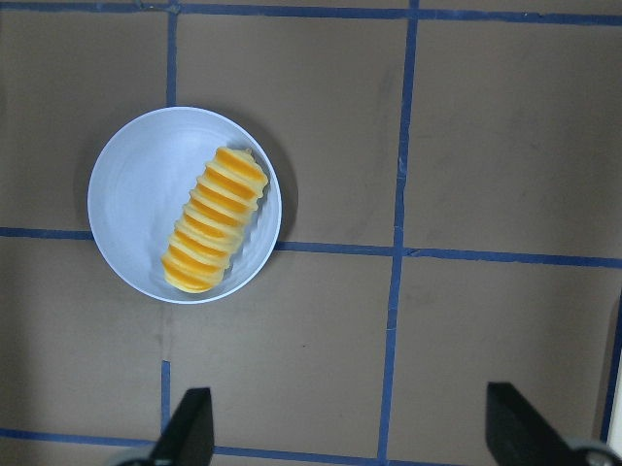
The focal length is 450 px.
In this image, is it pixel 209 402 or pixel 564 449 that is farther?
pixel 209 402

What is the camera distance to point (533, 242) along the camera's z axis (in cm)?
46.5

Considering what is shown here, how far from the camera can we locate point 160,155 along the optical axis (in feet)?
1.56

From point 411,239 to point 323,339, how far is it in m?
0.14

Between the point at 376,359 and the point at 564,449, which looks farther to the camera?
the point at 376,359

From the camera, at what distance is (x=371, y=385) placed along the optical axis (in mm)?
494

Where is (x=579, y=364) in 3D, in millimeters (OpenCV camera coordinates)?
(283, 140, 478)

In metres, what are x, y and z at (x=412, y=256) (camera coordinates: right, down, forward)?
(0.104, 0.025, 0.474)

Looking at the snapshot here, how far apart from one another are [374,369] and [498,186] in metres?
0.23

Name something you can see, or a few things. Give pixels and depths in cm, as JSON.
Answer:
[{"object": "bread", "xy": [215, 221], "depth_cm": 44.0}, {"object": "plate", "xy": [131, 204], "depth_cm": 48.2}]

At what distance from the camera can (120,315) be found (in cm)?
50.2

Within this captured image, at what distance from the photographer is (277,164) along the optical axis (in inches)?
18.62

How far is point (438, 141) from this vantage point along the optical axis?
45.8 centimetres

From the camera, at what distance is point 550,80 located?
444mm

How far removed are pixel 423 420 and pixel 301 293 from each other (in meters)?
0.19

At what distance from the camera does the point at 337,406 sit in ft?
1.64

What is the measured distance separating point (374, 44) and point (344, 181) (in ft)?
0.46

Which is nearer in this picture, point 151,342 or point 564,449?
point 564,449
